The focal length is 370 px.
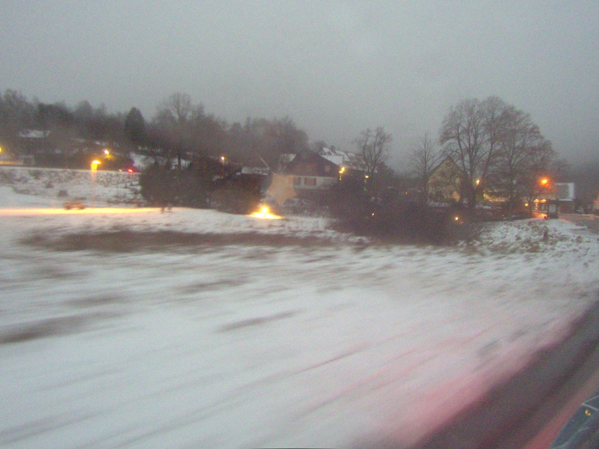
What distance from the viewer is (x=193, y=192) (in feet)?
173

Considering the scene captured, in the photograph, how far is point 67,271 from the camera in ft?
24.2

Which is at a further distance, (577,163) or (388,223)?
(577,163)

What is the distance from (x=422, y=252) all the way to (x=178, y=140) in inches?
1929

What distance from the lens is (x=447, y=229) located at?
104ft

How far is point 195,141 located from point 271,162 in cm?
1233

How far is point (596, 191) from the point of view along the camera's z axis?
244 ft

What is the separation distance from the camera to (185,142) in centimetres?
5616

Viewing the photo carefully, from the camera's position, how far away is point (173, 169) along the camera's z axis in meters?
54.8

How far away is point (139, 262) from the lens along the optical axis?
10079mm

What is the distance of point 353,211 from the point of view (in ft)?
133

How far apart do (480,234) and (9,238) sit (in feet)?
107

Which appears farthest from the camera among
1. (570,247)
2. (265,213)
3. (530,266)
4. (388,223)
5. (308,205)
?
(308,205)

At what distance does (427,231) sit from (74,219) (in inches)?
1092

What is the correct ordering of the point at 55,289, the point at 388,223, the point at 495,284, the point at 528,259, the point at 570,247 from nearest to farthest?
the point at 55,289
the point at 495,284
the point at 528,259
the point at 570,247
the point at 388,223

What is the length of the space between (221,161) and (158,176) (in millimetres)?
10881

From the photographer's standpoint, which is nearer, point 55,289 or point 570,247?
point 55,289

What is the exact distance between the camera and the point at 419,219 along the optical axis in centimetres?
3144

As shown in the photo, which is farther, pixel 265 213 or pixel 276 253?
pixel 265 213

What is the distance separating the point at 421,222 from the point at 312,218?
28.2 meters

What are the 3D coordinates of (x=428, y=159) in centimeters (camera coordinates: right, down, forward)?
(2114, -1025, 6101)

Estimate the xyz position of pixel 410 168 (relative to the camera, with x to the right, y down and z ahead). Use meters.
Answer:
(18.45, -8.91, 61.77)

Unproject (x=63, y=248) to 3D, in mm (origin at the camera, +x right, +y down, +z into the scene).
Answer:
(-8597, 837, 13467)
